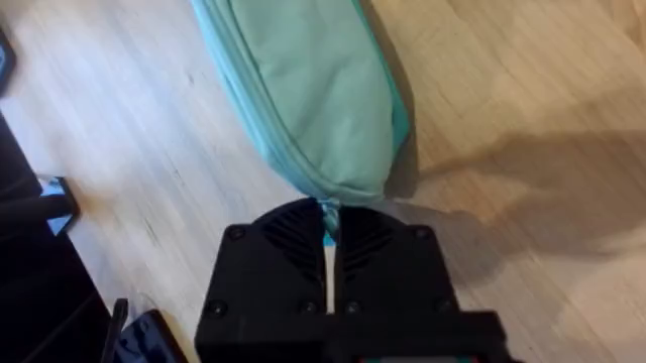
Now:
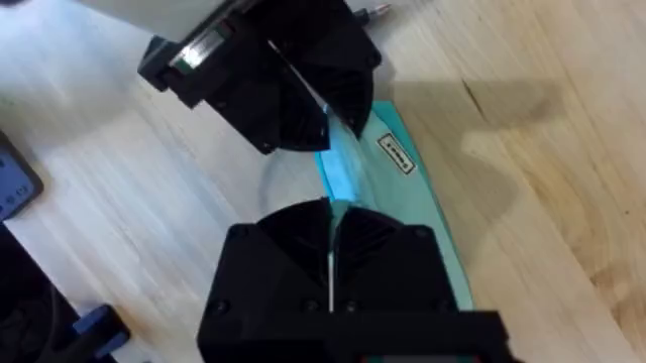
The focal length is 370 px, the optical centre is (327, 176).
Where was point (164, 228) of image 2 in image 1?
[94, 78]
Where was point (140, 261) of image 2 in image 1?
[81, 121]
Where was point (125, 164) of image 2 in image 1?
[63, 13]
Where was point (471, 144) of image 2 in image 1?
out of view
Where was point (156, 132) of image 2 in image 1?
out of view
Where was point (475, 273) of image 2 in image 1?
[425, 65]
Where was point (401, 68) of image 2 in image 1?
out of view
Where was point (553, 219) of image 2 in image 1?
out of view
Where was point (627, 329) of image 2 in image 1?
out of view
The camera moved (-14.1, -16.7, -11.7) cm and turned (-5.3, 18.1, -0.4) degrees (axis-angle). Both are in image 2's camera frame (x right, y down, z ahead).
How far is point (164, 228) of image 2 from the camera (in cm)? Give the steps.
Same point in image 1: (94, 78)
Lens distortion: small
Without the rotation = (94, 78) rotated by (5.3, -18.1, 0.4) degrees = (-133, -3)
Disparity in x = -133 - 164 = -297 px
Pixels from centre = -133 - 327 = -460 px
Depth = (focal length × move right - pixels from centre × move ahead) / disparity = (370 × (-14.1) - (-460) × (-11.7)) / (-297) = (-5217 - 5382) / (-297) = -10599 / (-297) = 35.7 cm
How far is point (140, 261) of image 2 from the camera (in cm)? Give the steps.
Same point in image 1: (81, 121)
Lens distortion: small
Without the rotation = (81, 121) rotated by (5.3, -18.1, 0.4) degrees = (-151, 56)
Disparity in x = -151 - 140 = -291 px
Pixels from centre = -151 - 327 = -478 px
Depth = (focal length × move right - pixels from centre × move ahead) / disparity = (370 × (-14.1) - (-478) × (-11.7)) / (-291) = (-5217 - 5592.6) / (-291) = -10809.6 / (-291) = 37.1 cm
